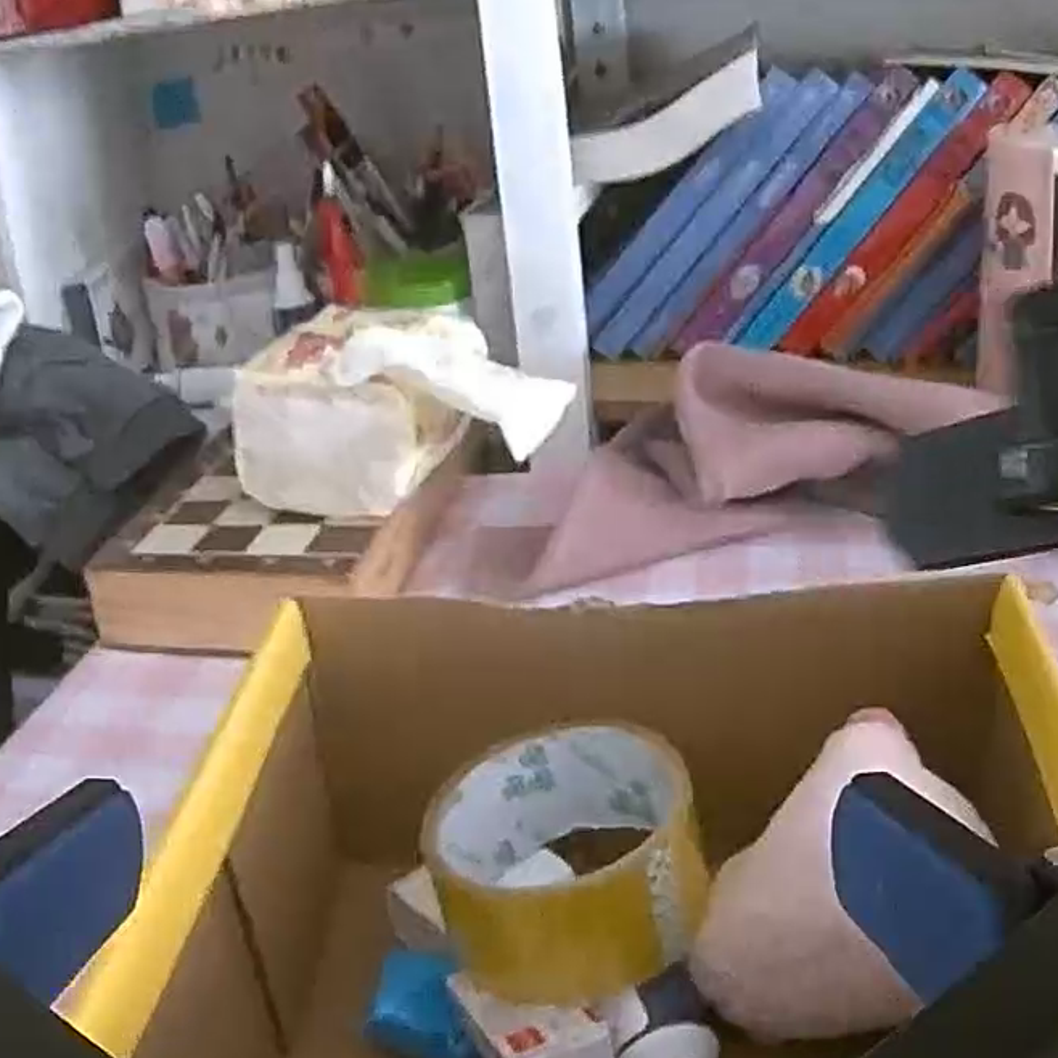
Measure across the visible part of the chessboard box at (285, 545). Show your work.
Actual size ≈ 17.0 cm
Endpoints: (101, 550), (427, 542)
Apparent size = √((427 - 101)² + (550 - 542)²) = 326 px
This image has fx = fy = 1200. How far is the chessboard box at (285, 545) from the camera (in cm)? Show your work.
Distance = focal length · actual size / apparent size = 1200 · 17.0 / 326 = 62.6 cm
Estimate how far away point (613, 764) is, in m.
0.371
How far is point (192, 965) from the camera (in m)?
0.284
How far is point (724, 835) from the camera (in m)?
0.405
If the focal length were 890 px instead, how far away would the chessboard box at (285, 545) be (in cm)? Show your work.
Distance = focal length · actual size / apparent size = 890 · 17.0 / 326 = 46.4 cm
